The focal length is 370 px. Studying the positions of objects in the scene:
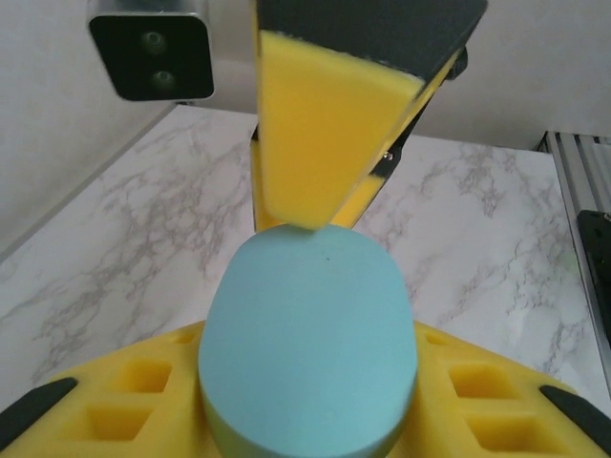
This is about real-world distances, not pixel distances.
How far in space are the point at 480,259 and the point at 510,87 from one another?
0.343 meters

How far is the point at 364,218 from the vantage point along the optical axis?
515mm

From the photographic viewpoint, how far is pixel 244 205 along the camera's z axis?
54.4 centimetres

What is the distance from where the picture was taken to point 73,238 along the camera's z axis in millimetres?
511

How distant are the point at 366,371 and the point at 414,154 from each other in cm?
59.8

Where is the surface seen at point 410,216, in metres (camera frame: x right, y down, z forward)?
(0.148, -0.017, 0.513)

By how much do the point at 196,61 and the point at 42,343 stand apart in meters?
0.395

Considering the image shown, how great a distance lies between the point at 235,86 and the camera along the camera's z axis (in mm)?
778

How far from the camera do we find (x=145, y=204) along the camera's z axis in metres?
0.554

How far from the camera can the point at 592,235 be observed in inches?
18.28

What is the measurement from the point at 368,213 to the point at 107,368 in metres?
0.475

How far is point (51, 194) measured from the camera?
576 millimetres

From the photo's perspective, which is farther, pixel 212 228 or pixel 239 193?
pixel 239 193

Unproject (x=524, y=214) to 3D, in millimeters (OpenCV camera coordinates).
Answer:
(303, -19, 507)

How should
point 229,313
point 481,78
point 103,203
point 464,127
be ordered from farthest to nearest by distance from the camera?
1. point 464,127
2. point 481,78
3. point 103,203
4. point 229,313

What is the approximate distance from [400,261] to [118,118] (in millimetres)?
563

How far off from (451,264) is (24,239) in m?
0.579

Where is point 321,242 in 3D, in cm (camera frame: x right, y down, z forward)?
(0.4, 0.3, 8.5)

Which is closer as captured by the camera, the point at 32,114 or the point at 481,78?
the point at 32,114

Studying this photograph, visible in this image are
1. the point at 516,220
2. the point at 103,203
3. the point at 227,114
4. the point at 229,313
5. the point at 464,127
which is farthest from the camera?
the point at 227,114

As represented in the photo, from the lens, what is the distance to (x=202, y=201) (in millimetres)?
553

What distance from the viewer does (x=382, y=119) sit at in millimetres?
74
